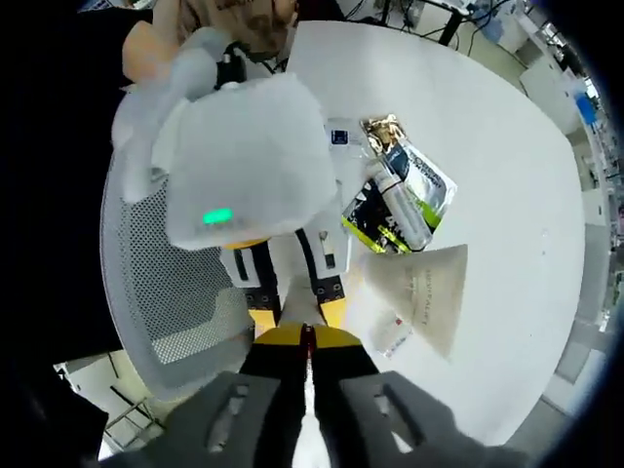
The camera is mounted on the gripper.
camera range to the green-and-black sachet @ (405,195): 224 mm.
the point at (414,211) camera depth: 222 mm.
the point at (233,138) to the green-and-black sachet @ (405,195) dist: 221 mm.
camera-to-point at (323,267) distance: 141 mm.
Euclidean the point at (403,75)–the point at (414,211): 264 mm.
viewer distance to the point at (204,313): 246 mm.
